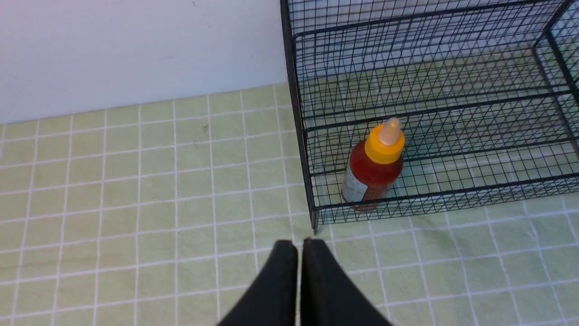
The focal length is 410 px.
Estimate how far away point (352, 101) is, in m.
0.566
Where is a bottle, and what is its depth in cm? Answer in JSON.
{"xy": [374, 164], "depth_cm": 36.3}
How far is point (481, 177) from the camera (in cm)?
51.8
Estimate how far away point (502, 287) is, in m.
0.467
